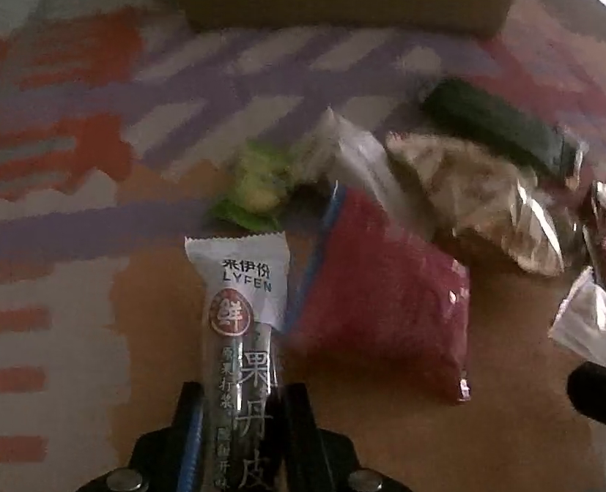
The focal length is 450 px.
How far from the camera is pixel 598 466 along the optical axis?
0.478 ft

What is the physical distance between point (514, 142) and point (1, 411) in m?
0.263

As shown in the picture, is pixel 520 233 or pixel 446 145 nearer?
pixel 520 233

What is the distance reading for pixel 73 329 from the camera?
0.153 metres

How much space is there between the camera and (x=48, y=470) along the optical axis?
0.123 m

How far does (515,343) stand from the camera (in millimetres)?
172

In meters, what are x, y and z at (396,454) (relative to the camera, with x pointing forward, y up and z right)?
(0.143, -0.072, 0.035)

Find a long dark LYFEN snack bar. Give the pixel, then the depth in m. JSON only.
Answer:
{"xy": [244, 364], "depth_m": 0.115}

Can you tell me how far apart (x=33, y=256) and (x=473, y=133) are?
0.722 ft

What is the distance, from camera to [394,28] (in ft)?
0.959

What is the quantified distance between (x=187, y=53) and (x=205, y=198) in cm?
11.6

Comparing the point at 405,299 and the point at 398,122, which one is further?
the point at 398,122

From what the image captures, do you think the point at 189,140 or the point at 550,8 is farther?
the point at 550,8

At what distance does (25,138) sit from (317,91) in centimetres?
16.2

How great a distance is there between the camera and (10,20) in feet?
0.906

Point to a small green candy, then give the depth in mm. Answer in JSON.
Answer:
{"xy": [260, 188], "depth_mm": 183}

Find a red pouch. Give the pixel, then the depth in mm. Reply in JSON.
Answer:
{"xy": [385, 299], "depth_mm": 147}

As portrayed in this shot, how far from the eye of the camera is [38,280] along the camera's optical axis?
0.162 meters

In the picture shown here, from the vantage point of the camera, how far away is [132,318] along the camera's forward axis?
0.159m

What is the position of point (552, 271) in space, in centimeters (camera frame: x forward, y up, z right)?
(17.4, -0.9, 10.9)
